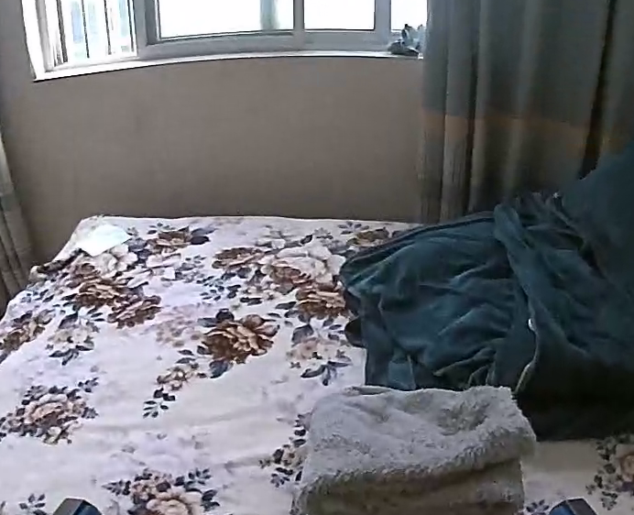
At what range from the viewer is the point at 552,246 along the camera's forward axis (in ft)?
4.143

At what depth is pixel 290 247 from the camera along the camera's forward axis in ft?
5.395

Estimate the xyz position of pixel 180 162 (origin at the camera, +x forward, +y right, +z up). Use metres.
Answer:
(2.055, -0.507, 0.362)

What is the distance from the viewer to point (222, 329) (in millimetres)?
1311

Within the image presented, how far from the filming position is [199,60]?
187.5cm

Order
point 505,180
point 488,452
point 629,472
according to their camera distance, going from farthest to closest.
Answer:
point 505,180
point 629,472
point 488,452

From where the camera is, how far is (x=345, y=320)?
1.332 m

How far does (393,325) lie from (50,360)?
0.811 m

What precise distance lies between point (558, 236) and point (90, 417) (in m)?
1.143

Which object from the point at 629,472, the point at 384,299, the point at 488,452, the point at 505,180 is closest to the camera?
the point at 488,452

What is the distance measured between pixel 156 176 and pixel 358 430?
159.9 cm

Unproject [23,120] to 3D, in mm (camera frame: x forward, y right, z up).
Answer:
(2038, -1181, 591)

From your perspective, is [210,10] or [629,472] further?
[210,10]

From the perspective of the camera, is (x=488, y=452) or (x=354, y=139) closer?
(x=488, y=452)

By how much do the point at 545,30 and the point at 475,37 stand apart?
0.237m

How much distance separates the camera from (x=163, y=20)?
2.003 metres

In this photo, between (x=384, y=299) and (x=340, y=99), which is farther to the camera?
(x=340, y=99)

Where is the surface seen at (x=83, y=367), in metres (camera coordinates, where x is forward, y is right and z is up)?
(1.202, -0.536, -0.239)

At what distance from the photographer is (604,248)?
121.2 centimetres

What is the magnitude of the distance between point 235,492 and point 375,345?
46.5 cm

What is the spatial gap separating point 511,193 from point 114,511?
155.2 cm

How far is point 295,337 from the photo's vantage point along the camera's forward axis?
4.206 feet

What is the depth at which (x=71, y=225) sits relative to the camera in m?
2.245
